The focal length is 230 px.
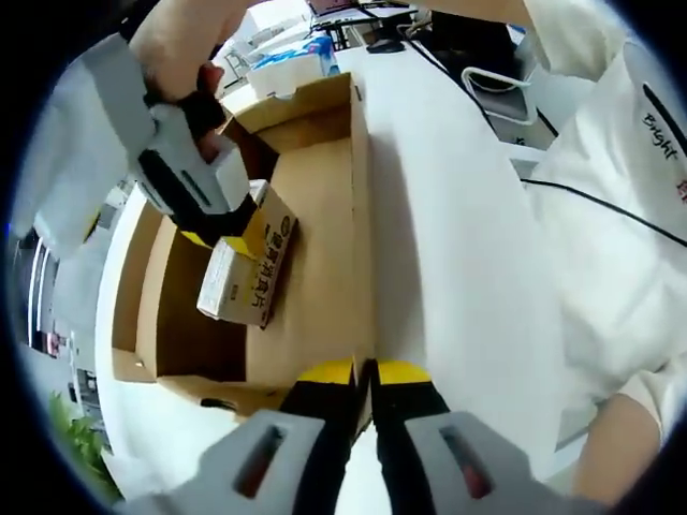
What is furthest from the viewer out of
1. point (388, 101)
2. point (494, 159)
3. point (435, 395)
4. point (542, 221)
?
point (388, 101)

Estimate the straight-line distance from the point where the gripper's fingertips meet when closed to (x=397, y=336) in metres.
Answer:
0.056

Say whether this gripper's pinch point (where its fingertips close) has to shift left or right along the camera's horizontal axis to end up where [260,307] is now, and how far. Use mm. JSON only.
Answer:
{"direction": "left", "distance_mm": 84}

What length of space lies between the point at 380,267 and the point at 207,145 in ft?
0.517

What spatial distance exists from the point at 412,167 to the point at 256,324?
221mm

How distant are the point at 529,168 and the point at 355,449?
501 mm

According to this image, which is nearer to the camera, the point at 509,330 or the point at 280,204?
the point at 509,330

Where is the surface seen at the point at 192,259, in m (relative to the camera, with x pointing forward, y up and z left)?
(0.159, 0.001, 0.146)

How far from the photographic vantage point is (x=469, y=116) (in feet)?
0.804

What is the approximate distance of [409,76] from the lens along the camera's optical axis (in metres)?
0.317

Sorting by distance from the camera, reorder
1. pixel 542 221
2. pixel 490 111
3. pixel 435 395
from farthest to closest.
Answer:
pixel 490 111 > pixel 542 221 > pixel 435 395

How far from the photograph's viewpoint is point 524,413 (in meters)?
0.117

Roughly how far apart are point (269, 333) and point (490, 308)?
191 mm

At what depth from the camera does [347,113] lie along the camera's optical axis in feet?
0.729

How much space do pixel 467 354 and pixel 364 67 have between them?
560 mm

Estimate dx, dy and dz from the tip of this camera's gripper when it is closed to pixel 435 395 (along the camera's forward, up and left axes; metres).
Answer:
(-0.055, 0.001, -0.030)

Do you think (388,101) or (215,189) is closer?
(215,189)

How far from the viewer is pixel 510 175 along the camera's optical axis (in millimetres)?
198

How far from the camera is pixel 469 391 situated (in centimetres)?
13.9

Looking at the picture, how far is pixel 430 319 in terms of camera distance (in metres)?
0.168

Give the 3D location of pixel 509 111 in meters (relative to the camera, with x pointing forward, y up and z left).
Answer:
(0.718, 0.712, -0.712)

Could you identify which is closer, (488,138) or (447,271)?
(447,271)

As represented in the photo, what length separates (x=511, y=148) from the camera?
1.074 ft

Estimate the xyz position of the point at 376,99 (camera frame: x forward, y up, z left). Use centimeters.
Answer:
(29.7, 26.1, -2.7)

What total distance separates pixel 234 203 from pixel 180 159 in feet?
0.126

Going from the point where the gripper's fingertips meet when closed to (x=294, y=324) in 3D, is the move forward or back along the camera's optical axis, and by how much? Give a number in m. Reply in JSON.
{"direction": "forward", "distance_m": 0.060}

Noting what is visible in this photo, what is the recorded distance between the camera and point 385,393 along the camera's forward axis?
0.075m
